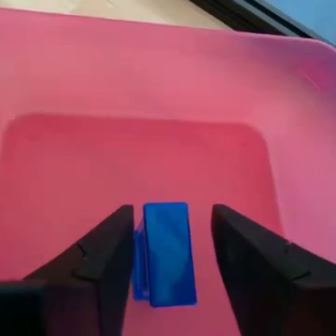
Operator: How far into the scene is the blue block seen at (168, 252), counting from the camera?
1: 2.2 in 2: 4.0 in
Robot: 2
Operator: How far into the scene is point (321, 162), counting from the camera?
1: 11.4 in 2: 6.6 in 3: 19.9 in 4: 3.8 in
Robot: 2
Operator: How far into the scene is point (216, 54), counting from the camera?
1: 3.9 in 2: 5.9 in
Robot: 2
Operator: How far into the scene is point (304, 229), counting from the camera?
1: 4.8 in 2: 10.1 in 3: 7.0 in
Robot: 3
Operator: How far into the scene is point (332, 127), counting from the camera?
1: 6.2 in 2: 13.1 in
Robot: 1
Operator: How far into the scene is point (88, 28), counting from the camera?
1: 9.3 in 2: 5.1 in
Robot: 2
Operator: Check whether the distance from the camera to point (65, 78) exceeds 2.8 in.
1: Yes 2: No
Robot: 1
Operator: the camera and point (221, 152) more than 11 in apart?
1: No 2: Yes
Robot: 1
